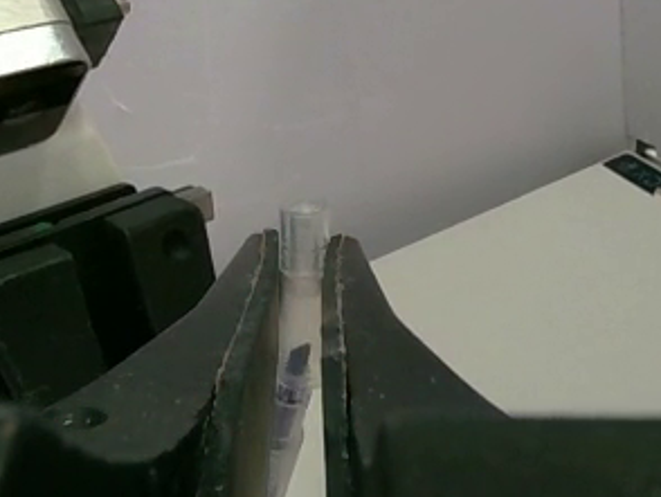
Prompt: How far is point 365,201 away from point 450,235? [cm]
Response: Approximately 8.7 centimeters.

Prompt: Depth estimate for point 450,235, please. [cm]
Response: I'd say 83.4 centimeters.

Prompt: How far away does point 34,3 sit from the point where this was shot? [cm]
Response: Depth: 18.4 centimeters.

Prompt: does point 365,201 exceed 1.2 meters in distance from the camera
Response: No.

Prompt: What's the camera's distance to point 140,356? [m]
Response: I'd say 0.096 meters.

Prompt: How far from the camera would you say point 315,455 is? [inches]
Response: Looks like 25.5 inches.

